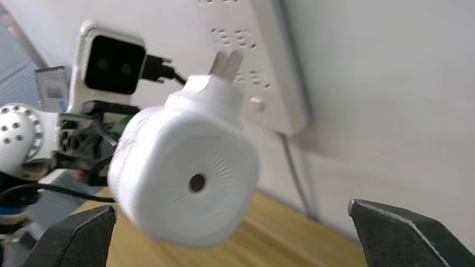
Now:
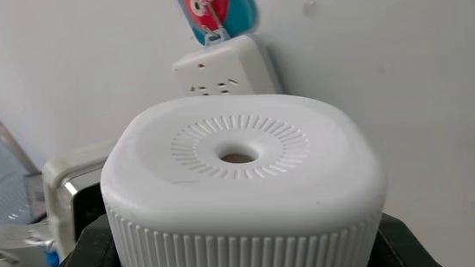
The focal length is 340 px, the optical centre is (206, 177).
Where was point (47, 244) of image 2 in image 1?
hidden
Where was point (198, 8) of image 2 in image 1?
out of view
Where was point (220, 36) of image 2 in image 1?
out of view
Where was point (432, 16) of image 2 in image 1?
out of view
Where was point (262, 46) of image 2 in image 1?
out of view
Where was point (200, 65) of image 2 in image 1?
out of view
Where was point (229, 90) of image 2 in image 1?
out of view
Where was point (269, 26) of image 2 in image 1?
out of view
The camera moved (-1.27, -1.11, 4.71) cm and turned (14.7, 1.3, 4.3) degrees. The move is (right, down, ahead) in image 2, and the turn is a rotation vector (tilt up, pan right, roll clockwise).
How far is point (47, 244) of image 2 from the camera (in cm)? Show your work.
Match in image 1: hidden, so can't triangulate
Estimated depth ≈ 22.8 cm
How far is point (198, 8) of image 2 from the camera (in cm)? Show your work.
Match in image 1: out of view, so can't triangulate
Estimated depth ≈ 26.2 cm
